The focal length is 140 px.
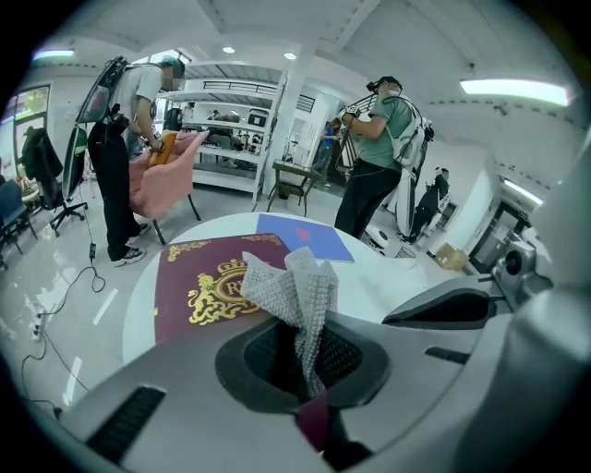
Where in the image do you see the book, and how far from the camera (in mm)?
(199, 282), 113 mm

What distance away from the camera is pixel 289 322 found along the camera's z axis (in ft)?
0.23

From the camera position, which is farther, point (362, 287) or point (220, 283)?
point (362, 287)

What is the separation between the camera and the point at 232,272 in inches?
5.30

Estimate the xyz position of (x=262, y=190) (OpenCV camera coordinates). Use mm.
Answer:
(-603, -817, 2287)

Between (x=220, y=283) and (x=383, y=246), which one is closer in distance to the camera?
(x=220, y=283)

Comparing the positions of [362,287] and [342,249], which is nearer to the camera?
[362,287]

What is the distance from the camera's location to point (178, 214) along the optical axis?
4.035ft

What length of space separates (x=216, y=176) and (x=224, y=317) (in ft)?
8.16

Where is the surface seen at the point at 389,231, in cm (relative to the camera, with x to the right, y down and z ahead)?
(193.8, -14.7, 265.9)

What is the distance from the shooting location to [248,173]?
225.9 centimetres

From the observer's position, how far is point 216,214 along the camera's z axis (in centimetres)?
144.3

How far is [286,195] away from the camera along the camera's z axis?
2.41 meters

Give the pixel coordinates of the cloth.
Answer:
(297, 294)

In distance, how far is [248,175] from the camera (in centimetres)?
226.4

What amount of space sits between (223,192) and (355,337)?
2.37m

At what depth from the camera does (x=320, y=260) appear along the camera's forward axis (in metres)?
0.26

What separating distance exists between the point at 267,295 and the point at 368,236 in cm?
201.9

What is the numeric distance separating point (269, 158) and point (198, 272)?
2.31 metres
